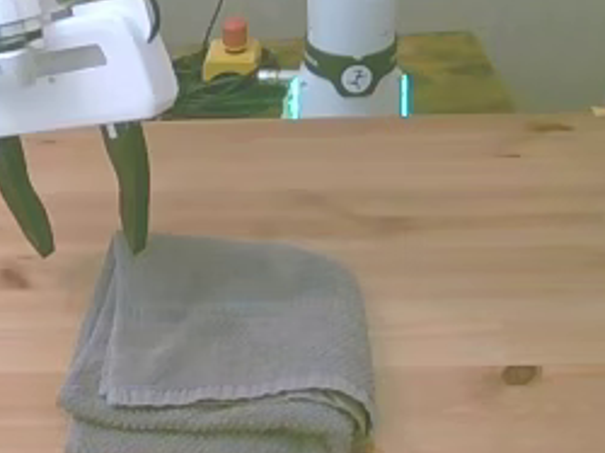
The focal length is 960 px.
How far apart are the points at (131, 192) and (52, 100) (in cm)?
8.4
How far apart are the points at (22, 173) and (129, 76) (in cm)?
14.4
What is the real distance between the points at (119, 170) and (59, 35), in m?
0.101
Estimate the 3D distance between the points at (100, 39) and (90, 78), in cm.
2.9
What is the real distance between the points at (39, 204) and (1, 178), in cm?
3.6
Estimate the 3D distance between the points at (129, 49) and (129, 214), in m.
0.123
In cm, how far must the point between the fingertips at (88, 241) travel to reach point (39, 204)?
5.0
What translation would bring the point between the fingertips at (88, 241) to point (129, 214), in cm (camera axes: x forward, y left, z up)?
-4.0, -3.4, 2.1
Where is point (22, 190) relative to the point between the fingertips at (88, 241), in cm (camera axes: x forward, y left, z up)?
0.1, 4.9, 3.8
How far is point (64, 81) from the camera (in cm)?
64.8
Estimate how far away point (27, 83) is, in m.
0.663
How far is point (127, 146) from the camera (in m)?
0.663
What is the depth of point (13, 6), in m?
0.622
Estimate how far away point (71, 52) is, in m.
0.640
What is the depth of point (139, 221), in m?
0.689
